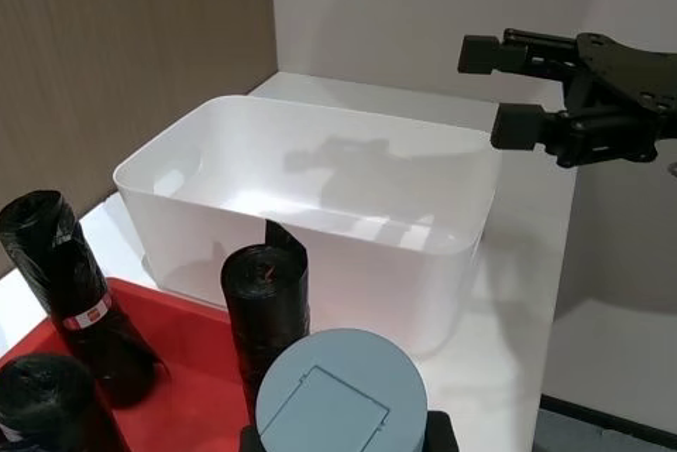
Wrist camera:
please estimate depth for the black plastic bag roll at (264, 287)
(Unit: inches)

10.6 inches

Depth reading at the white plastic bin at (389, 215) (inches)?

23.2 inches

